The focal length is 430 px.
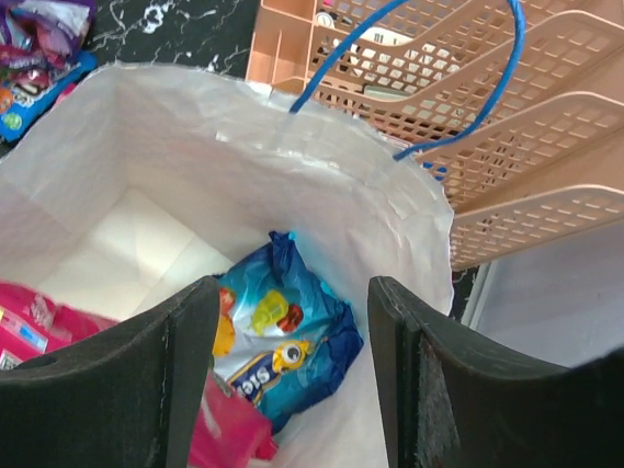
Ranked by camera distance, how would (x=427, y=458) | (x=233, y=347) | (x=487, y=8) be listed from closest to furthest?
(x=427, y=458), (x=233, y=347), (x=487, y=8)

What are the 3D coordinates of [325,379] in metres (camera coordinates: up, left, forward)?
(-0.130, -0.012, 0.384)

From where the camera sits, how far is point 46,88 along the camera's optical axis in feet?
1.503

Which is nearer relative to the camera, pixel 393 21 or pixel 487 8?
pixel 487 8

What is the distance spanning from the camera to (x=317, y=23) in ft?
1.644

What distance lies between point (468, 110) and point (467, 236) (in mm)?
160

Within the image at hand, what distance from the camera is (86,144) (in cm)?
26.3

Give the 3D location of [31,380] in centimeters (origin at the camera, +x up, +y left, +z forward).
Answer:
(-1.6, 3.1, 4.7)

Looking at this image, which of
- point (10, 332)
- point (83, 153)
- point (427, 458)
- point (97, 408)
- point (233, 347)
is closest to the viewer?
point (97, 408)

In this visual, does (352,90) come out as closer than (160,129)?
No

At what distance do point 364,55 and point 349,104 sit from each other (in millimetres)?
80

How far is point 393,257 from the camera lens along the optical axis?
1.089 feet

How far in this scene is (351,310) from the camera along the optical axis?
1.326 feet

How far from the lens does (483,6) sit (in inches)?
17.91

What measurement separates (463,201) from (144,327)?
520 mm

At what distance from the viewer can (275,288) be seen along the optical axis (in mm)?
404

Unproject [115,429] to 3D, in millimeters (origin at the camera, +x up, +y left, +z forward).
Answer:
(-31, 31, 68)

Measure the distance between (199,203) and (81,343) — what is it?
34.3 cm

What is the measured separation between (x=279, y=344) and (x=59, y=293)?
22.3cm

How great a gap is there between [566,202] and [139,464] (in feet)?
1.159

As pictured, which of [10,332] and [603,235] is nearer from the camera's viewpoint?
[10,332]

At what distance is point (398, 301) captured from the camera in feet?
0.373

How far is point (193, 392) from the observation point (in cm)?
11.4
